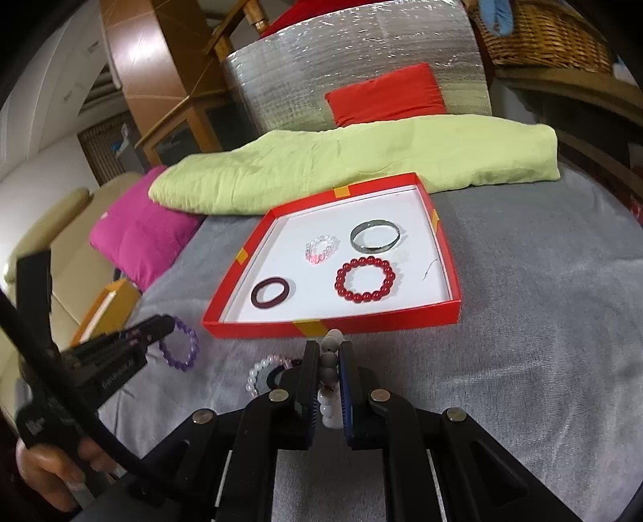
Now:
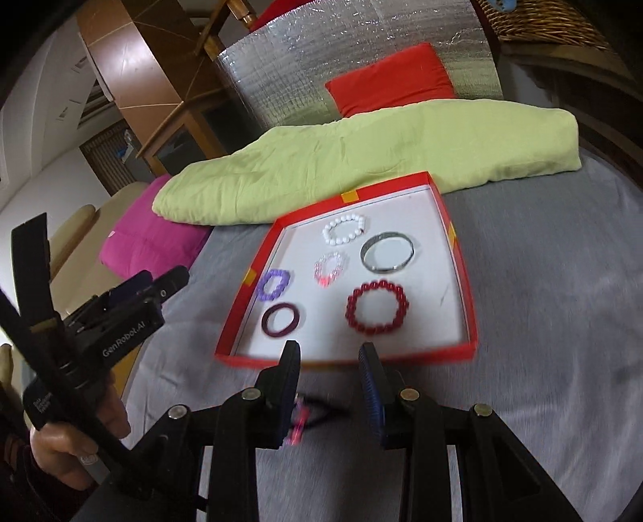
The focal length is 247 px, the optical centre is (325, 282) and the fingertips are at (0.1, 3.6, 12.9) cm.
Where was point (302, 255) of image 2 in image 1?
[294, 239]
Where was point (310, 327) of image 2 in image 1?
[300, 297]
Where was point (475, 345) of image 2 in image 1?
[458, 304]
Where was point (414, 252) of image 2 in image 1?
[400, 236]
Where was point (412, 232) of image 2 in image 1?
[399, 221]
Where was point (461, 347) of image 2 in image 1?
[445, 306]
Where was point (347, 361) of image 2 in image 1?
[334, 320]
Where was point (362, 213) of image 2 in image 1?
[352, 206]
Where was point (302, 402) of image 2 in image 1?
[289, 365]
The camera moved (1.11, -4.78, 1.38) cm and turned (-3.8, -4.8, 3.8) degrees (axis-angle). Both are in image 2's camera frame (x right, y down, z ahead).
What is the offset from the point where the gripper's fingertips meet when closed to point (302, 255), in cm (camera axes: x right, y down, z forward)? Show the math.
Same point in image 1: (294, 239)
Lens distortion: small
With the camera's turn undone = (294, 239) rotated by (3.8, 4.8, -3.8) degrees = (311, 224)
Disparity in y = 224 − 255 = -31 px
Pixels from centre = 224 − 282 = -58 px
Depth = (focal length × move down − pixels from centre × move ahead) / disparity = (247 × (-4.78) − (-58) × 1.38) / (-31) = (-1180.66 − (-80.04)) / (-31) = -1100.62 / (-31) = 35.5 cm
Right of the camera = (x − centre x) × depth / focal length = (302 − 325) × 35.5 / 247 = -3.3 cm
Down from the camera = (y − centre y) × depth / focal length = (255 − 282) × 35.5 / 247 = -3.9 cm
Offset = (right, down, depth) − fingertips = (-3.3, -3.9, 35.5) − (0.1, 3.6, 12.9) = (-3.4, -7.5, 22.6) cm
Is that point where the fingertips would close? no
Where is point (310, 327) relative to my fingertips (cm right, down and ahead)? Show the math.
Same point in image 1: (300, 297)
Lens distortion: small
With the camera's turn undone = (300, 297) rotated by (3.8, 4.8, -3.8) degrees = (321, 281)
Disparity in y = 281 − 327 = -46 px
Pixels from centre = 281 − 282 = -1 px
Depth = (focal length × move down − pixels from centre × move ahead) / disparity = (247 × (-4.78) − (-1) × 1.38) / (-46) = (-1180.66 − (-1.38)) / (-46) = -1179.28 / (-46) = 25.6 cm
Right of the camera = (x − centre x) × depth / focal length = (310 − 325) × 25.6 / 247 = -1.6 cm
Down from the camera = (y − centre y) × depth / focal length = (327 − 282) × 25.6 / 247 = 4.7 cm
Offset = (right, down, depth) − fingertips = (-1.6, 4.7, 25.6) − (0.1, 3.6, 12.9) = (-1.7, 1.1, 12.7) cm
Is that point where the fingertips would close? no
